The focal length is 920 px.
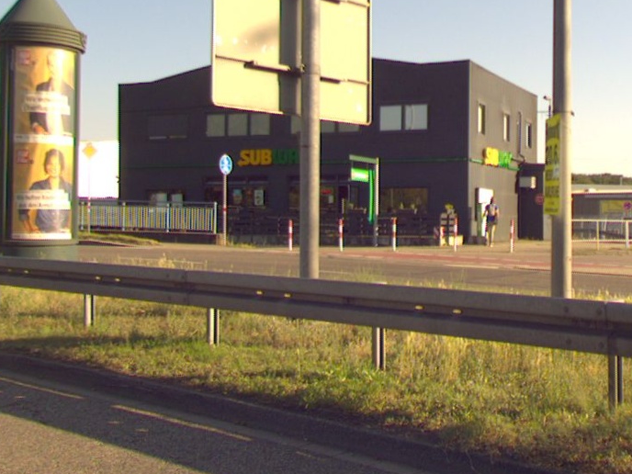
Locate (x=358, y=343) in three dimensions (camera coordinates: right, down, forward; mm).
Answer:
(417, 961, 8592)

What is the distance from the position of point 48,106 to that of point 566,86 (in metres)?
11.5

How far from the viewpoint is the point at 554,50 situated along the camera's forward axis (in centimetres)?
826

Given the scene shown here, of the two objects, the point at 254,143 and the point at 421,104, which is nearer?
the point at 421,104

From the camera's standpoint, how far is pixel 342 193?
152 ft

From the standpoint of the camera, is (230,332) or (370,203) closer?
(230,332)

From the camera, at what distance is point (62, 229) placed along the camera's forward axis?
17572 millimetres

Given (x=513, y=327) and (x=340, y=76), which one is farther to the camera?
(x=340, y=76)

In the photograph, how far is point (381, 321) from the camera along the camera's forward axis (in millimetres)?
6330

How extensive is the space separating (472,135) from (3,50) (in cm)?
2307

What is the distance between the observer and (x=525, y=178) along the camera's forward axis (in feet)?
142

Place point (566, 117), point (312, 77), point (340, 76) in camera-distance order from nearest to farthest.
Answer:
point (566, 117) → point (312, 77) → point (340, 76)

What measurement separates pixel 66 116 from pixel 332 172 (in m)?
22.7

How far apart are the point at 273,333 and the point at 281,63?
3133 millimetres

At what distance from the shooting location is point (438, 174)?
37.2 metres

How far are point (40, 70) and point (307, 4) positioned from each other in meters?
8.22

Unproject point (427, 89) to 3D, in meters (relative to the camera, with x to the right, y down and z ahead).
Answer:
(4.64, -5.92, 37.43)

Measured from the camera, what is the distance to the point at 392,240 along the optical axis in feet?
115

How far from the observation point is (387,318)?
6246 millimetres

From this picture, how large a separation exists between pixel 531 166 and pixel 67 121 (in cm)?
2924

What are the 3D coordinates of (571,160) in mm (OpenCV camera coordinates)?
(2393, -696, 8330)

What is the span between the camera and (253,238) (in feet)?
125

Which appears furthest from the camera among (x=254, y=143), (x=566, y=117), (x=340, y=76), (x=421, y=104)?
(x=254, y=143)
